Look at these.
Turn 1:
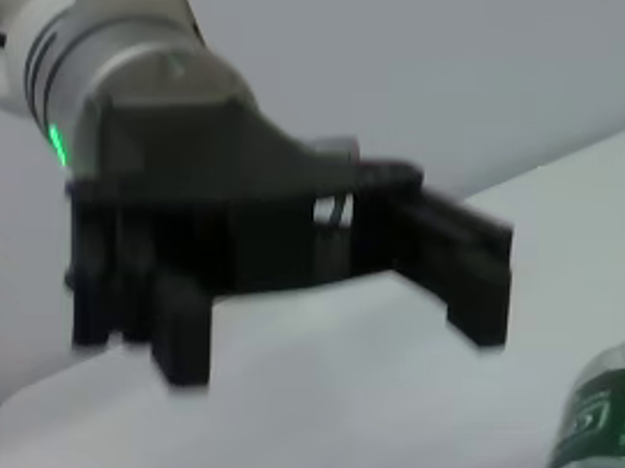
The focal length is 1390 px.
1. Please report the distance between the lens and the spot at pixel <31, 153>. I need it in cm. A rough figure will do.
85 centimeters
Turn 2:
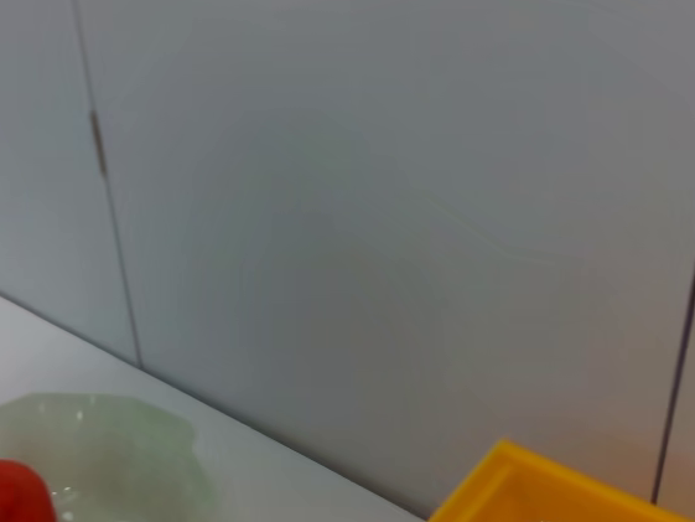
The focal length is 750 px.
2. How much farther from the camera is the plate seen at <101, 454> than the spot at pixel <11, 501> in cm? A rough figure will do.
9 centimeters
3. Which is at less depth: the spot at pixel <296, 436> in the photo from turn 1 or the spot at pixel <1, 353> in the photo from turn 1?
the spot at pixel <296, 436> in the photo from turn 1
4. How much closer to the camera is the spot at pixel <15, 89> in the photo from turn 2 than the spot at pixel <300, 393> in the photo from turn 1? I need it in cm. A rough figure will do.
14 centimeters
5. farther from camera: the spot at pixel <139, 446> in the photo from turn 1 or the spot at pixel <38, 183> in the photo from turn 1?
the spot at pixel <38, 183> in the photo from turn 1
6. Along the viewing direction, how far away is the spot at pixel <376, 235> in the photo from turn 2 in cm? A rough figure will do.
40 centimeters
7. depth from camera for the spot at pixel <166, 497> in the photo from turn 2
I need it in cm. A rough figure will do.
48 centimeters
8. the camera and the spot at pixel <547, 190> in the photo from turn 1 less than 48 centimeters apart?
no
